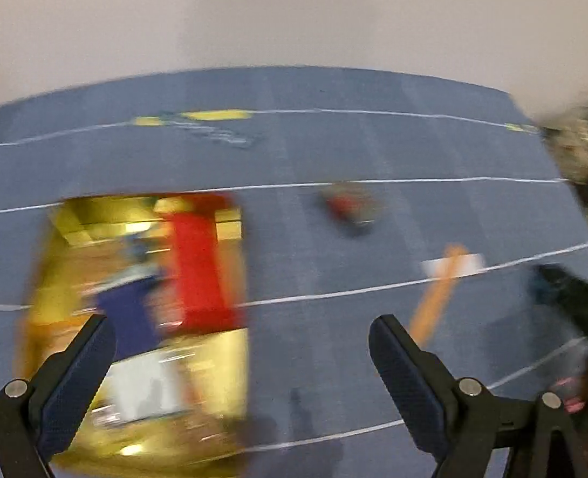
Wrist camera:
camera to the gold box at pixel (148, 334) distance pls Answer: roughly 222 millimetres
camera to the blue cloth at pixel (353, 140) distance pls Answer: roughly 408 millimetres
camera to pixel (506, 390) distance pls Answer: roughly 271 millimetres
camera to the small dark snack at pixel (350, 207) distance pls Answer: roughly 322 millimetres
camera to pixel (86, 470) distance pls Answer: roughly 165 millimetres
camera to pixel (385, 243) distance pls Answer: roughly 337 millimetres
